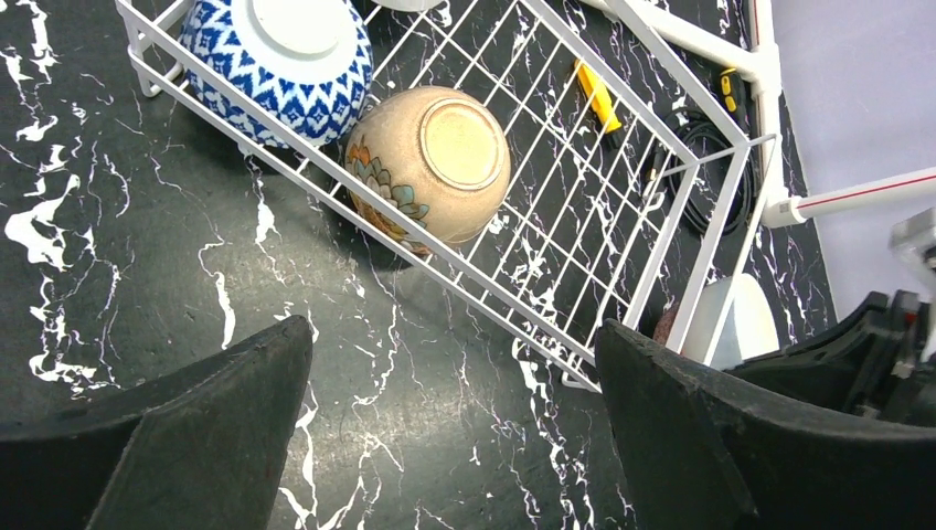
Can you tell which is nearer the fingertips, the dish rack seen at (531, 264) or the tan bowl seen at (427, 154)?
The tan bowl.
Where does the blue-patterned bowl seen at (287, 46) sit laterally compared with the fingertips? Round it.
9 centimeters to the left.
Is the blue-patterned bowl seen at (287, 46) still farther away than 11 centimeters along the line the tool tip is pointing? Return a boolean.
True
